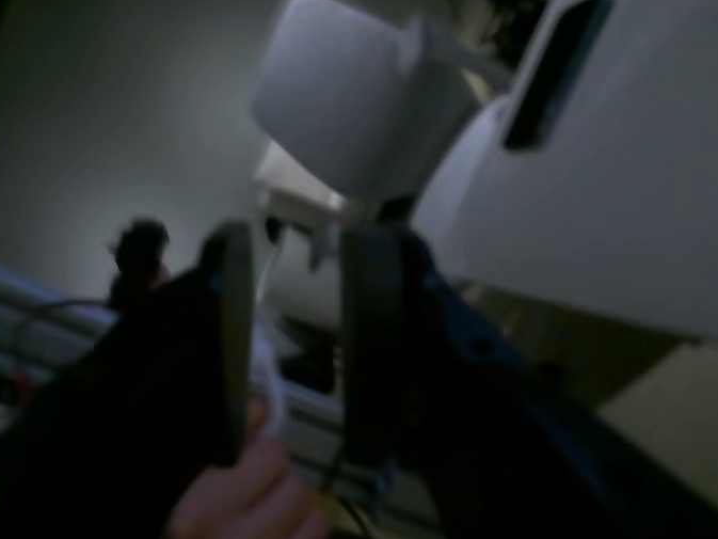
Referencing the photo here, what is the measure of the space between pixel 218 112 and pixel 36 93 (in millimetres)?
1059

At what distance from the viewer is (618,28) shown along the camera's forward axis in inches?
19.99

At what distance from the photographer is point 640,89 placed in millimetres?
442

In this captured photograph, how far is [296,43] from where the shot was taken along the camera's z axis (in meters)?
1.158

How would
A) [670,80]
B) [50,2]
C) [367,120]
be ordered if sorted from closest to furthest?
1. [670,80]
2. [367,120]
3. [50,2]

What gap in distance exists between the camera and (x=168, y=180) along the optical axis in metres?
3.326

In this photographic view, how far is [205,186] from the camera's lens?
336.1 centimetres

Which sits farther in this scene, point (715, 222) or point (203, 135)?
point (203, 135)

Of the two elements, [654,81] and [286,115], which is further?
[286,115]

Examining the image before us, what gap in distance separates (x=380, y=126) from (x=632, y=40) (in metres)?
0.675

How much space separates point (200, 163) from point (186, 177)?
4.57 inches

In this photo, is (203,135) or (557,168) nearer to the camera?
(557,168)

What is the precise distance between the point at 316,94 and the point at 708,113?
2.903 feet

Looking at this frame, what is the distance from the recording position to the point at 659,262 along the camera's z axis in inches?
13.70

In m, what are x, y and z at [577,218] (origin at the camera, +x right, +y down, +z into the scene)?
(0.161, -0.038, 0.449)

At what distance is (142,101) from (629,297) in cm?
335.0

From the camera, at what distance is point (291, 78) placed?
3.849 ft

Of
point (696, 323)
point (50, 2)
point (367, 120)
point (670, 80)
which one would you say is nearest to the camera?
point (696, 323)

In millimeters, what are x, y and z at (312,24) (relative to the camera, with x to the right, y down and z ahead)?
(-95, -479, 1141)

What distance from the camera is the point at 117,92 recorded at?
322.9cm

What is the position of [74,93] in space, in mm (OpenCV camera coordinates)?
(-1633, -1008, 3214)

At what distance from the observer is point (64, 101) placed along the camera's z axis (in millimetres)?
3220

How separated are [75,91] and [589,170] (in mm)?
3422
